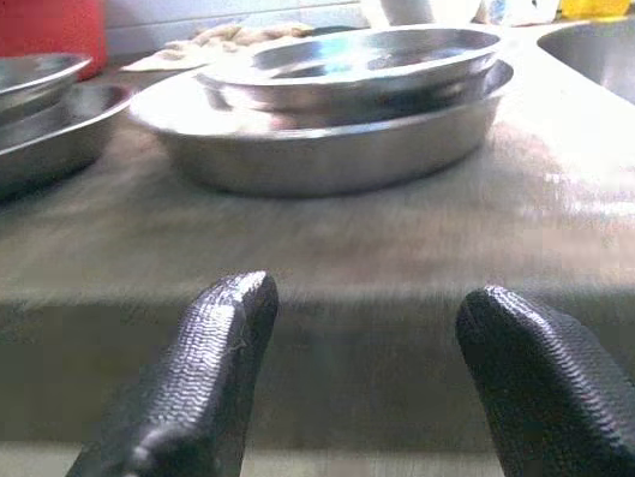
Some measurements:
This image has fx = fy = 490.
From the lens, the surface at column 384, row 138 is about 17 centimetres away.
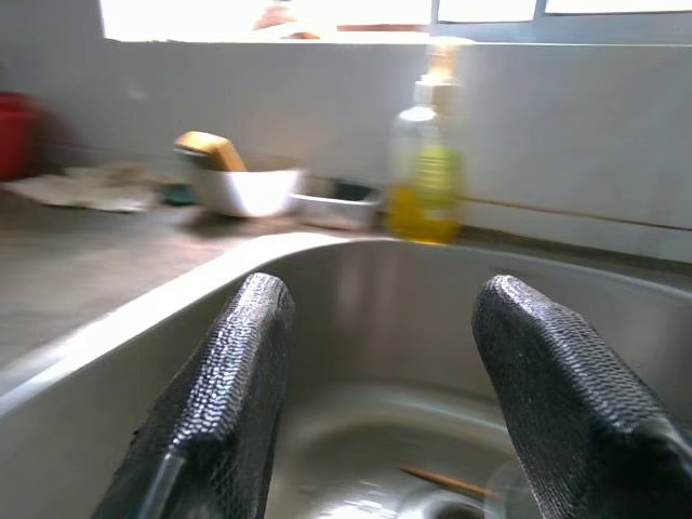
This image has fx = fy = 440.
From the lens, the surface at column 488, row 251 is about 44 centimetres away.
